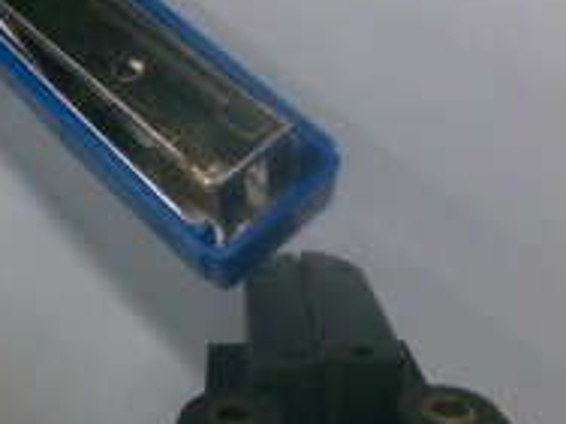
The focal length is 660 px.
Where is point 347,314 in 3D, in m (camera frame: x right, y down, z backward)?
(0.008, 0.013, -0.084)

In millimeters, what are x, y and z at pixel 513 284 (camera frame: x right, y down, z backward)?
(42, 13, -122)

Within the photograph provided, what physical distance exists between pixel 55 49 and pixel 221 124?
0.102 ft

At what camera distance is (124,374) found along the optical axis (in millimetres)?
111

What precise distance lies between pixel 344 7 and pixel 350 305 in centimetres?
8.6

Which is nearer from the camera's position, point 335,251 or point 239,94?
point 239,94

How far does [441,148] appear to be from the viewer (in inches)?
5.30

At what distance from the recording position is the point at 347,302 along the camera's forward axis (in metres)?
0.09

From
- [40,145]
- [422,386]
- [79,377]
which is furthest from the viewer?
[40,145]

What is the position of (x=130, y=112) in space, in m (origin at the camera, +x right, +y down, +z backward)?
(-0.022, -0.014, -0.093)

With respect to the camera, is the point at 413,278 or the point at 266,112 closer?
the point at 266,112

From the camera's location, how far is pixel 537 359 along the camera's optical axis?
0.12 m

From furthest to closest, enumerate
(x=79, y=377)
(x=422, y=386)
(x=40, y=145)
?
(x=40, y=145)
(x=79, y=377)
(x=422, y=386)

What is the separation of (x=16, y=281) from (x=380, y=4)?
0.10 meters

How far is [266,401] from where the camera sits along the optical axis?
70 mm

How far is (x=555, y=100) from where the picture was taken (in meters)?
0.14

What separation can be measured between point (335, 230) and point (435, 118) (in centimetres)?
3.3

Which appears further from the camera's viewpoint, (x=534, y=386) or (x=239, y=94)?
(x=534, y=386)

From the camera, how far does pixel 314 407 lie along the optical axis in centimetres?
7.4

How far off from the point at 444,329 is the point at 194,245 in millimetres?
53

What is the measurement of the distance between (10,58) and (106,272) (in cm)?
4.0

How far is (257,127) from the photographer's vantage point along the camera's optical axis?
8.9cm

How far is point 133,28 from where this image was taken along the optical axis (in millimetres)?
99
